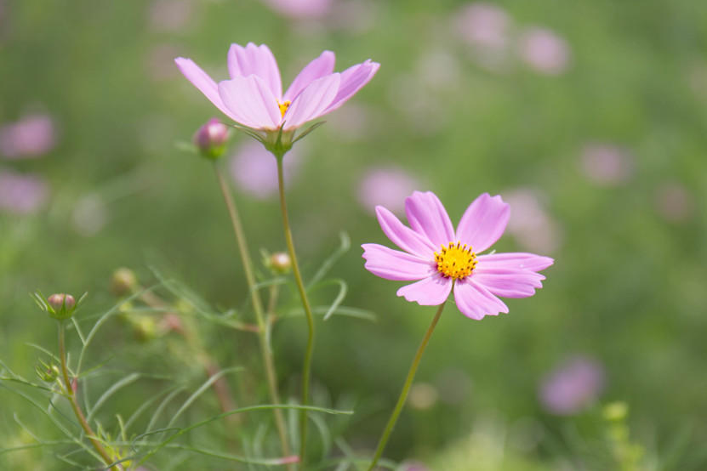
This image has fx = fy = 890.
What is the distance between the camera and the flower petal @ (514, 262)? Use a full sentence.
Measured from the camera, the flower petal @ (514, 262) is 30.8 cm away.
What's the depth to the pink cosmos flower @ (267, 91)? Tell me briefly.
The pink cosmos flower @ (267, 91) sits 29.5 cm from the camera.
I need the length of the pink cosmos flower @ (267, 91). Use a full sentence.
In the real world, the longest dimension of the pink cosmos flower @ (267, 91) is about 5.9 cm.
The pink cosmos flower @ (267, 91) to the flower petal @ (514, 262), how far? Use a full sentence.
The flower petal @ (514, 262) lies at a distance from the pink cosmos flower @ (267, 91) of about 10.2 cm.
